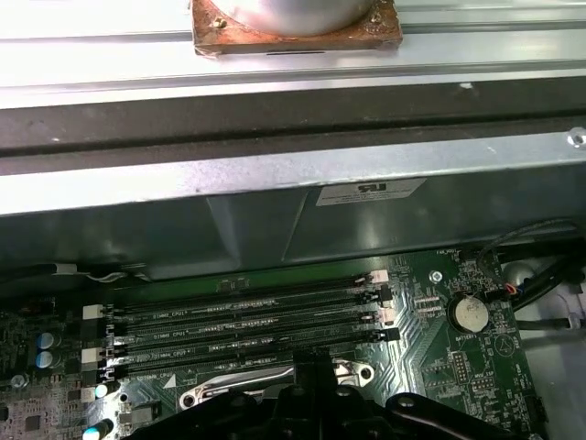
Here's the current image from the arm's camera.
1. Need to know if point (103, 46) is further from the camera than point (521, 298).
(1) No (2) Yes
(2) Yes
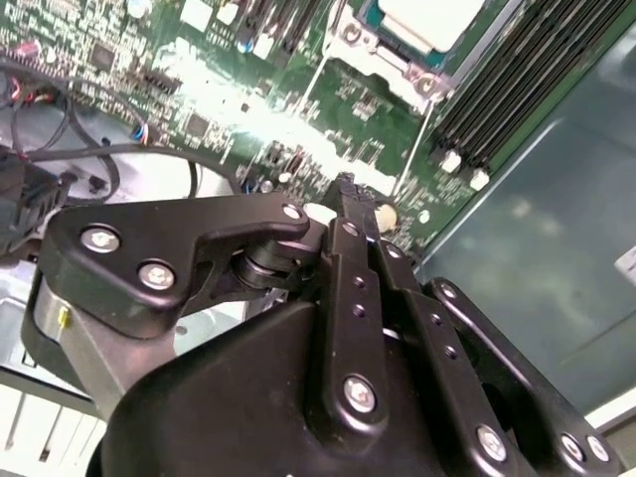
2. Need to know if point (342, 242) is further from the camera than point (576, 41).
(1) Yes (2) No
(2) No
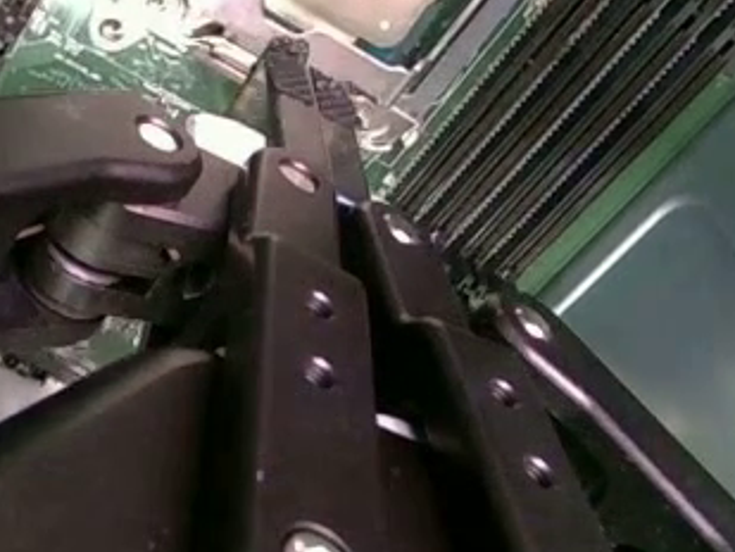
3. Need to know if point (574, 415) is further from the camera than point (143, 458).
(1) No (2) Yes
(2) Yes
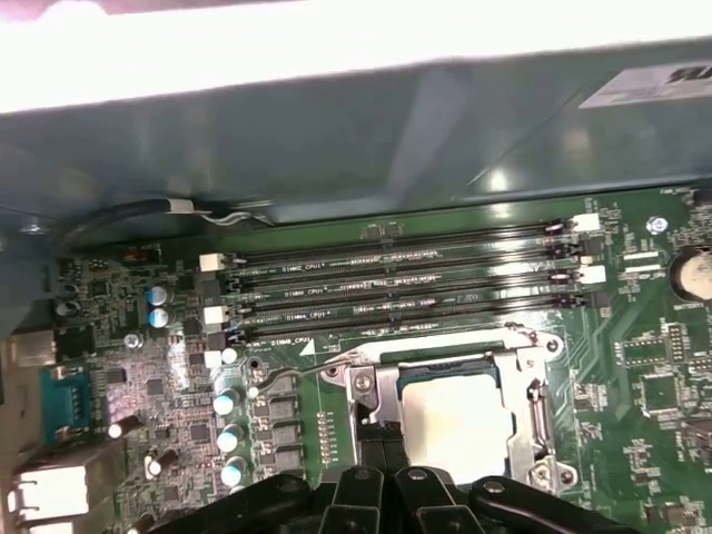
4. Need to know if point (389, 441) is further from the camera than point (559, 267).
(1) Yes (2) No
(2) No
